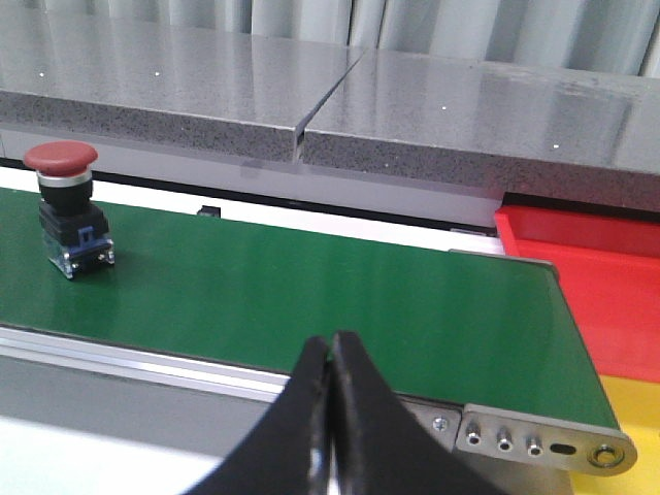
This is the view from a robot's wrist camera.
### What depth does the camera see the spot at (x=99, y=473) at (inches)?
10.9 inches

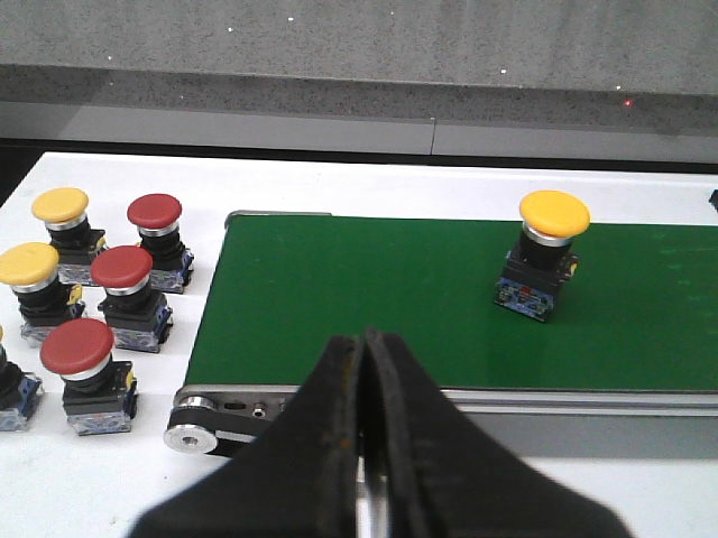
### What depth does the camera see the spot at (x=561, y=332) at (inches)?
13.3 inches

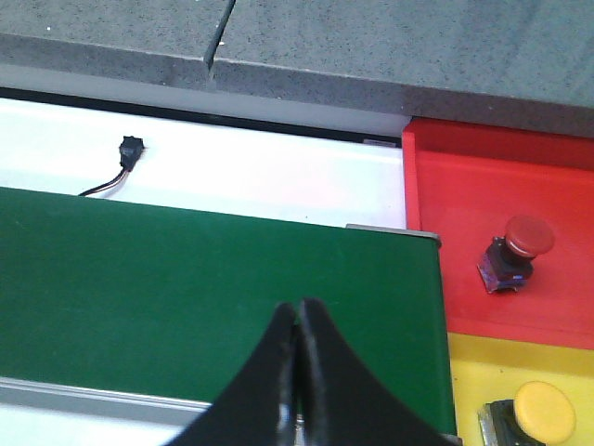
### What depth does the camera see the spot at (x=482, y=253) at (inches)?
17.8 inches

